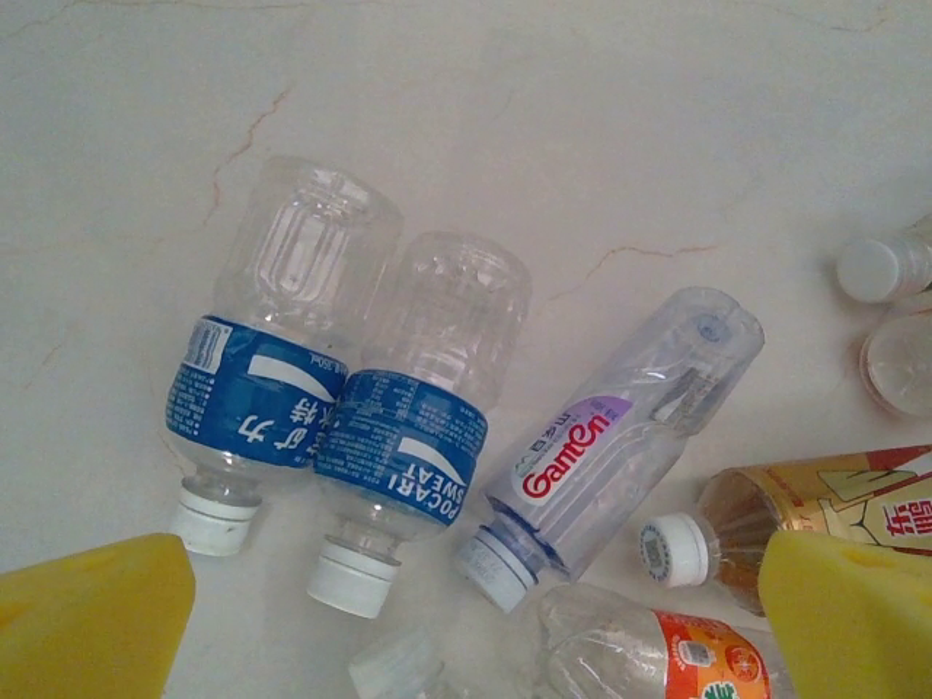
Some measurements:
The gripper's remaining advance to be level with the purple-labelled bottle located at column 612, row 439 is 132 mm.
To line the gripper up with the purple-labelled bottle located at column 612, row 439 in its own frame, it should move 59 mm to the right and 67 mm down.
